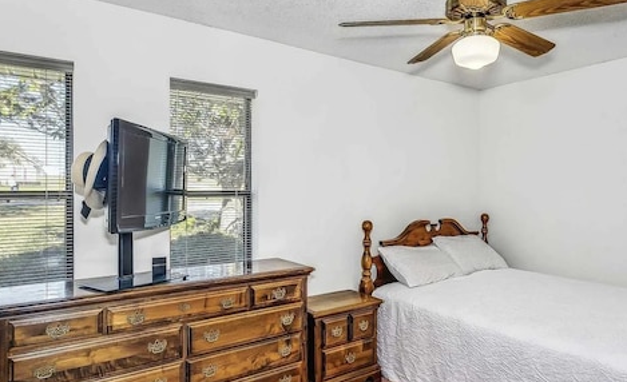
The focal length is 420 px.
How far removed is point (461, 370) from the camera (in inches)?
96.3

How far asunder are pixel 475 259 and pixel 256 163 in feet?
6.76

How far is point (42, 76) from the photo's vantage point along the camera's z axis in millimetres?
2487

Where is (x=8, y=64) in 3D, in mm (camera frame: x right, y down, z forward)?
(-1565, -648, 2408)

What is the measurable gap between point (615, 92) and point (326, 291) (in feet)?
9.21

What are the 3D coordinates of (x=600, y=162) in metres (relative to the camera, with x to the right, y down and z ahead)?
(2.39, -0.24, 3.32)

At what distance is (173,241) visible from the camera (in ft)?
9.27

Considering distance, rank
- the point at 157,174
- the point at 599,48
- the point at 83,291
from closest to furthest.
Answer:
the point at 83,291, the point at 157,174, the point at 599,48

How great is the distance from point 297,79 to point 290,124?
1.13 ft

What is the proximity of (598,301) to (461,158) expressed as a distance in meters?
1.95

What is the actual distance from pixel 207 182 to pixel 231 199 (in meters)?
0.20

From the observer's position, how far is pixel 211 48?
2887mm

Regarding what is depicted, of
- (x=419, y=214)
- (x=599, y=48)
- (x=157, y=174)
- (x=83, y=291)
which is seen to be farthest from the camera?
(x=419, y=214)

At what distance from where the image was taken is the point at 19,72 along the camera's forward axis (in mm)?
2435

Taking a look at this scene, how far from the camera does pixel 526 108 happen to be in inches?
152

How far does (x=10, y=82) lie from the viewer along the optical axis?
2.41 meters

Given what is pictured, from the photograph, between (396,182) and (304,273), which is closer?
(304,273)

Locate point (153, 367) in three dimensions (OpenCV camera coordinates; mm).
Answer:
(-781, 874, 2134)

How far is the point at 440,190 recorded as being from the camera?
4.02 m

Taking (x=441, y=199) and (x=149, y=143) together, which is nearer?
(x=149, y=143)

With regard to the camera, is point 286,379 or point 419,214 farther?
point 419,214

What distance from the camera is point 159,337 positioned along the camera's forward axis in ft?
7.07

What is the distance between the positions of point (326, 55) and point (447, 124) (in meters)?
1.46
